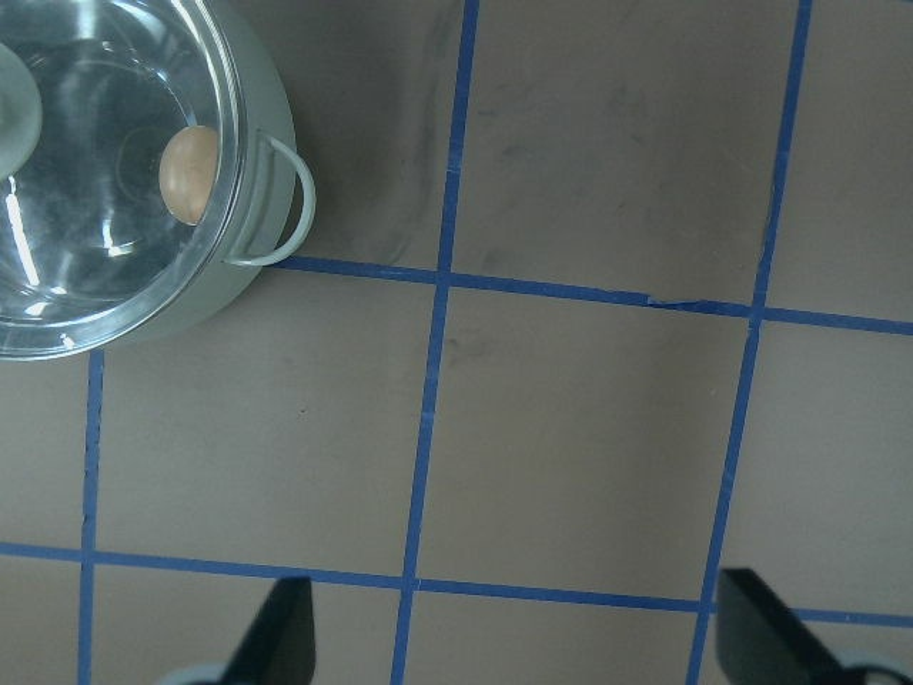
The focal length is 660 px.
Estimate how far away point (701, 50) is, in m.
0.468
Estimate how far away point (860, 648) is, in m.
0.539
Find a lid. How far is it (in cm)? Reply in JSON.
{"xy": [106, 79], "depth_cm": 41.6}
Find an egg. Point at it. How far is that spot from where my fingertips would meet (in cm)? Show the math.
Where the fingertips would meet: at (509, 586), depth: about 16.0 cm
Egg: at (189, 163), depth: about 39.3 cm
Ahead = object depth - fingertip depth = 39.3 - 16.0 = 23.3 cm
Right of the fingertips: about -17.5 cm
Down from the fingertips: about -16.4 cm
Distance = sqrt(ahead^2 + right^2 + down^2) = sqrt(23.3^2 + (-17.5)^2 + (-16.4)^2) = 33.4 cm
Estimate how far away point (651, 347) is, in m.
0.496
